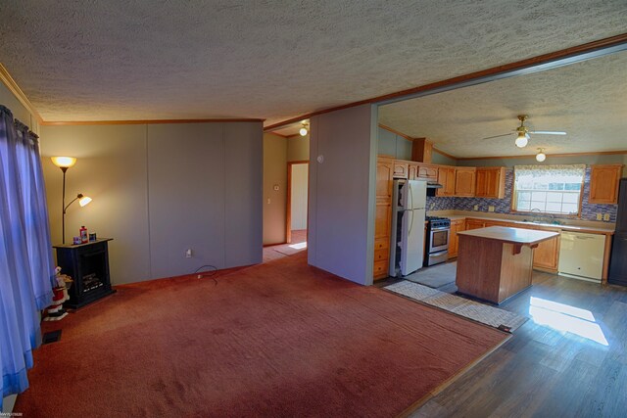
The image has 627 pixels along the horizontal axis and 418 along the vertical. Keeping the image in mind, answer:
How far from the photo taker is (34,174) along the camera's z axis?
297 cm

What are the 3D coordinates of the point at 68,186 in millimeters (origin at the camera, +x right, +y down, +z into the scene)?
(-3491, -321, 4141)

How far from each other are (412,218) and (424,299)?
55.1 inches

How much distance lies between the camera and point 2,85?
2430mm

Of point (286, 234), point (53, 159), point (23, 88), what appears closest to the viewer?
point (23, 88)

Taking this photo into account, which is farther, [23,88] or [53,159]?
[53,159]

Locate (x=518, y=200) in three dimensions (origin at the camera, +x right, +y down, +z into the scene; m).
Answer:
(4.53, -0.19, 6.42)

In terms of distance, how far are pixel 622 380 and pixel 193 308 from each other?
4.17 meters

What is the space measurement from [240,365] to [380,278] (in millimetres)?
2890

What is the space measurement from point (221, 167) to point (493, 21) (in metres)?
4.19

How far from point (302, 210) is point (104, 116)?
6.41m

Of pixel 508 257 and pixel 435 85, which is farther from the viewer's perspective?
pixel 508 257

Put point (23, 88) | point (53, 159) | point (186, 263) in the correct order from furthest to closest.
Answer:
point (186, 263) > point (53, 159) > point (23, 88)

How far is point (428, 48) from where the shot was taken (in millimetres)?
2381

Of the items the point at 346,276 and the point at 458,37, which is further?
the point at 346,276

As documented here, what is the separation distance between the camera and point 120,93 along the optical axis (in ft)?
10.2

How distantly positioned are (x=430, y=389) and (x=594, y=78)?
11.2 ft

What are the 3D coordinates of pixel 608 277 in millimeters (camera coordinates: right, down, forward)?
(4912, 1140, 4840)

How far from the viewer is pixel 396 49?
7.81 feet

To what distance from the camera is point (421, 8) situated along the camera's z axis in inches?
70.6

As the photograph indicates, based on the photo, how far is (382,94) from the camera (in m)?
3.81

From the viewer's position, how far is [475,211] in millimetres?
7090

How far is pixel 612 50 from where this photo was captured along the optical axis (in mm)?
2246
